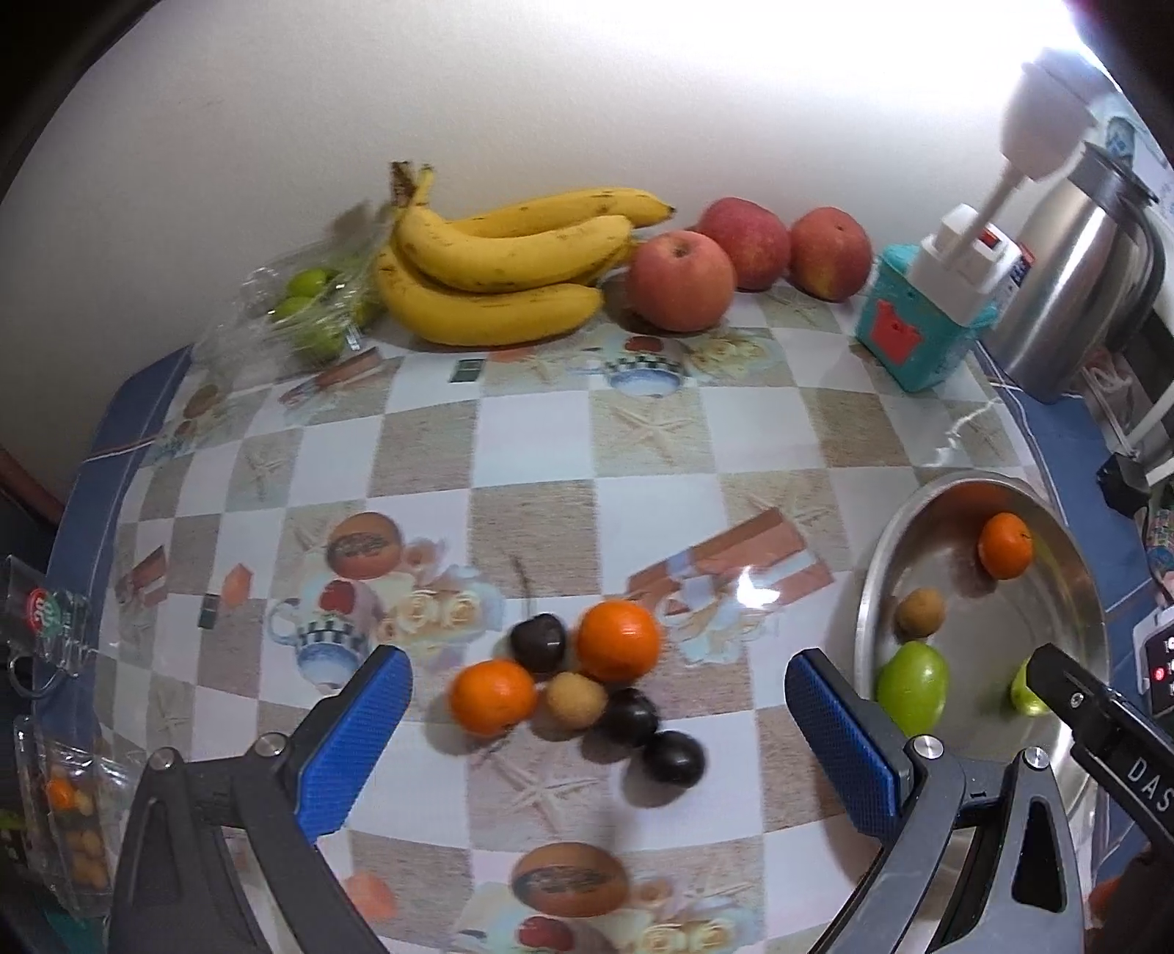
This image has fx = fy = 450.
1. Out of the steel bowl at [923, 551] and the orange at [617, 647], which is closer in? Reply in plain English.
That's the orange.
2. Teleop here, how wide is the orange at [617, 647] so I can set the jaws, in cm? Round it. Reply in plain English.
I'd estimate 3 centimeters.
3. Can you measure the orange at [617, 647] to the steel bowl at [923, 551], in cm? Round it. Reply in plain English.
approx 18 centimeters
